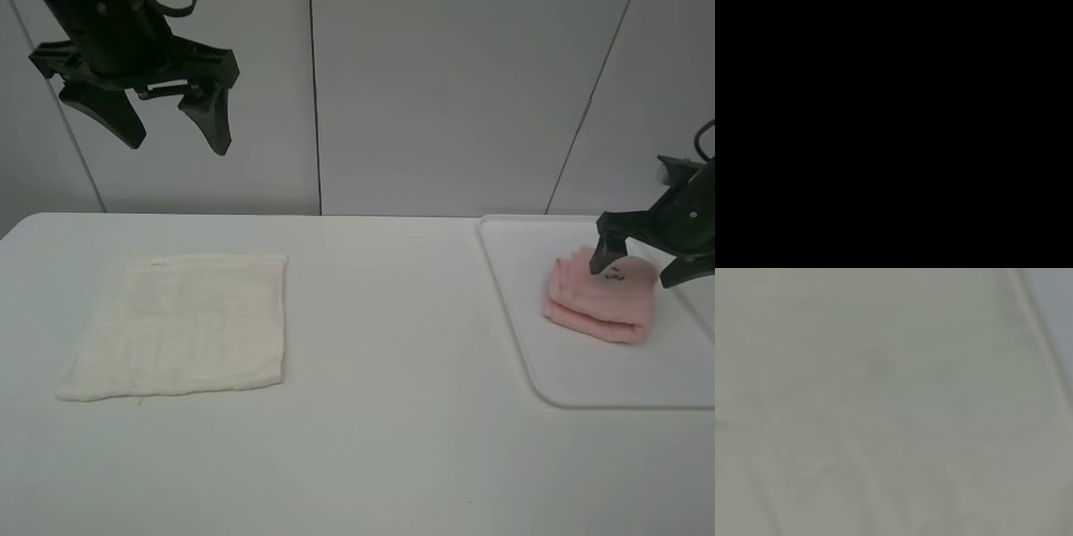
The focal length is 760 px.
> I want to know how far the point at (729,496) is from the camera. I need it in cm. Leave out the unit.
37.2
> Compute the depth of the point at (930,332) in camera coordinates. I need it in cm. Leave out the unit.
36.8
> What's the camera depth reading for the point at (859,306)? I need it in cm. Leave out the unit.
36.6
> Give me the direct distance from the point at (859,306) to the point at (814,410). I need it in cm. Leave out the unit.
5.4
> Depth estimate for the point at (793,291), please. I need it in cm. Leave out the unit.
36.5
